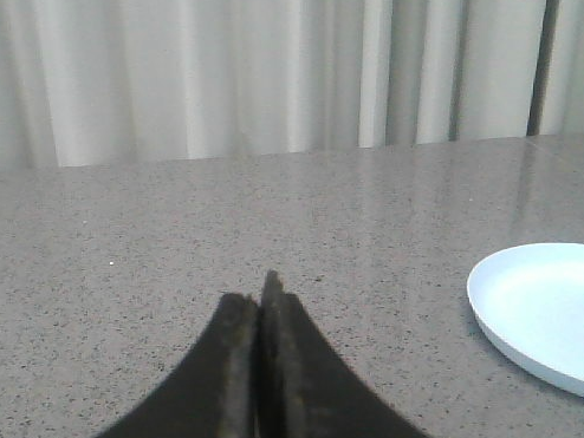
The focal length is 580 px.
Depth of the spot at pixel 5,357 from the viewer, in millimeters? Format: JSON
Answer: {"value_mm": 404}
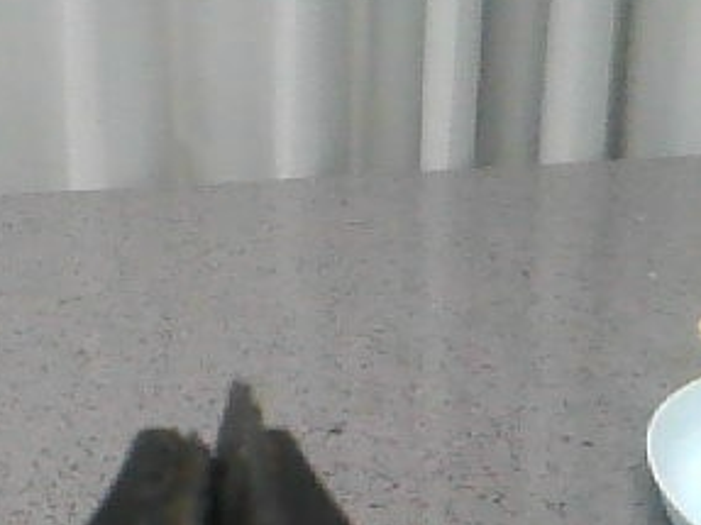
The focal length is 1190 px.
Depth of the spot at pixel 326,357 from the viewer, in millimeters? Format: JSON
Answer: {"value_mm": 548}
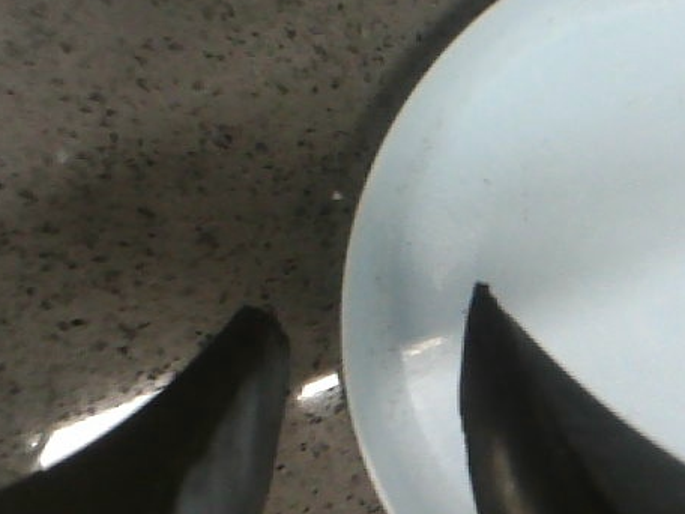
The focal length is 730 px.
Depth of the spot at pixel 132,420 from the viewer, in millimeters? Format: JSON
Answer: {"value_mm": 91}
